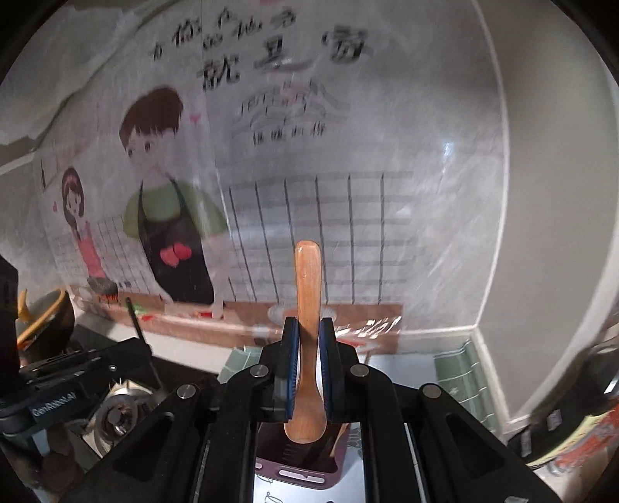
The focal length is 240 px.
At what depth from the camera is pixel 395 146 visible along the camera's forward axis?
24.9 centimetres

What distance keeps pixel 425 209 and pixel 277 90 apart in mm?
242

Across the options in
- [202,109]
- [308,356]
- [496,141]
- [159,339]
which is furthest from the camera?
[159,339]

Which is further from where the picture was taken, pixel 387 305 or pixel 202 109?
pixel 387 305

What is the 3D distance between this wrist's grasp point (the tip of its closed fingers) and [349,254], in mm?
212

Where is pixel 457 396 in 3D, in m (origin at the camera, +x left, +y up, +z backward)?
(-0.236, -0.211, -0.281)

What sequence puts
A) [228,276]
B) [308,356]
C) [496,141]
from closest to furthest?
[308,356]
[496,141]
[228,276]

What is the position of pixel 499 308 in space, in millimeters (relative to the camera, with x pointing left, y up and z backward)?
(-287, -68, -270)

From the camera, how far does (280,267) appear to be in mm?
358

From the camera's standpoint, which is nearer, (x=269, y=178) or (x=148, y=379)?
(x=269, y=178)

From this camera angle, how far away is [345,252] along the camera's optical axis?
1.076ft

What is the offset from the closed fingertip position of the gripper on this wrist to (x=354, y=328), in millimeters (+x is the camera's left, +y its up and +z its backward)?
(-76, -72, -255)

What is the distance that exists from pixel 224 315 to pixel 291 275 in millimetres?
177

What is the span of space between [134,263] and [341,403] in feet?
1.77

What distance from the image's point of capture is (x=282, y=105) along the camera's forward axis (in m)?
0.25

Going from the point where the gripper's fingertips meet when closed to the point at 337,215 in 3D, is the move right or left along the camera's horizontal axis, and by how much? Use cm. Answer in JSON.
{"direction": "right", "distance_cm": 3.6}

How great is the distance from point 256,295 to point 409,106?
0.36 m

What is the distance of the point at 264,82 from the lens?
0.769 ft

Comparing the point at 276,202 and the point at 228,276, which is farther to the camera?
the point at 228,276

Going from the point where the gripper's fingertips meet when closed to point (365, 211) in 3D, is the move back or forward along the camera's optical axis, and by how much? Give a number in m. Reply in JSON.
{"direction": "forward", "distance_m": 0.166}

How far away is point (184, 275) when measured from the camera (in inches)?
16.09

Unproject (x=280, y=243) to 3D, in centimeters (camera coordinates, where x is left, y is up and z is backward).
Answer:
(4.0, 2.8, -34.0)

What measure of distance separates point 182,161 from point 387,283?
36.2 centimetres

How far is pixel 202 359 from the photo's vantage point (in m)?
0.43

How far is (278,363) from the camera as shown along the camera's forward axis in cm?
8.5

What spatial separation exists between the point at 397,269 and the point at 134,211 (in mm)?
477

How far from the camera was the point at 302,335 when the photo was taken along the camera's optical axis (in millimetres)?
120
